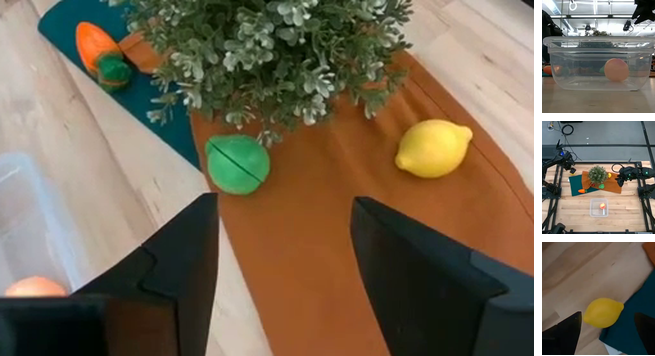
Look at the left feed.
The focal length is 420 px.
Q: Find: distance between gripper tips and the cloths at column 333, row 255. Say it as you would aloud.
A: two hundred thirty-five millimetres
